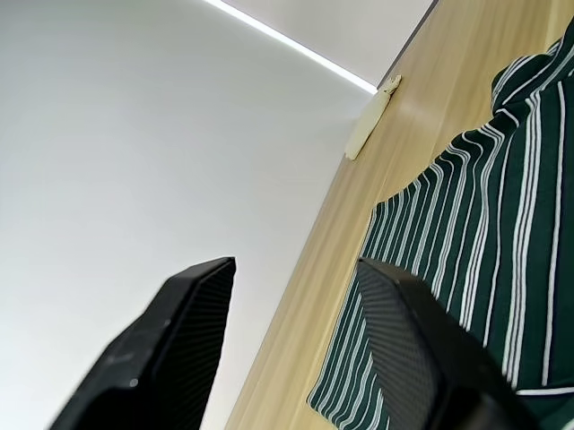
Input: Can you tell how far point column 220, row 274 is from the camera, in centimeters? Round it. Use a full sentence.
Output: From the viewpoint of this photo, point column 220, row 274 is 8 centimetres away.
Input: Where in the image do you see a pale strip, and how far from the camera (in centimeters)?
Output: column 368, row 126, 69 centimetres
Input: Depth of point column 391, row 310 from the viewer, in centimeters? Round it. Use a full sentence.
Output: Point column 391, row 310 sits 7 centimetres from the camera.
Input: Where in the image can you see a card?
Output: No card in view, so I can't say.
